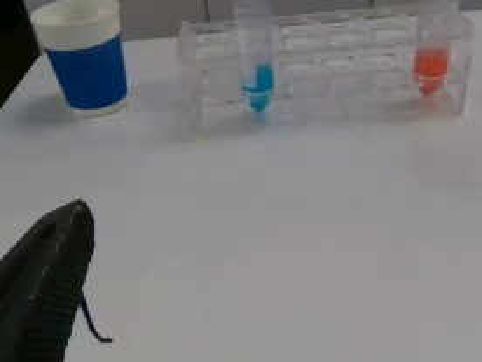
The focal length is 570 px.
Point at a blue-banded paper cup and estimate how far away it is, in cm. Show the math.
Location: (77, 25)
Endpoints: (48, 60), (121, 52)
Size in the image = sqrt((121 - 48)^2 + (60 - 52)^2) = 73 px
Physical size: about 6.5 cm
Depth = focal length * physical size / size in the image = 570 * 6.5 / 73 = 50.8 cm
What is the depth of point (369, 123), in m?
0.486
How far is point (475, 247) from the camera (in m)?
0.358
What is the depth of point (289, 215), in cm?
39.9
